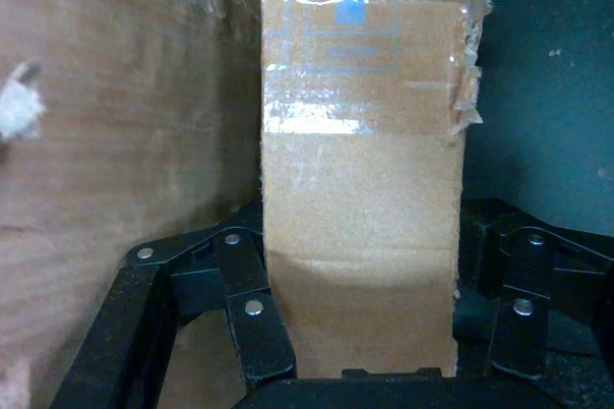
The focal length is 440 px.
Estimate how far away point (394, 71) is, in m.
0.110
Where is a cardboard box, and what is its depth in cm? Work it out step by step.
Pixel: (373, 4)
Endpoints: (262, 148), (463, 148)
Size in the image = 463 - 262 = 201 px
True size ≈ 5.2 cm
Distance = focal length * true size / size in the image = 440 * 5.2 / 201 = 11.4 cm
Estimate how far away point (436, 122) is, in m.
0.111
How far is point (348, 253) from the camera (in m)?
0.117
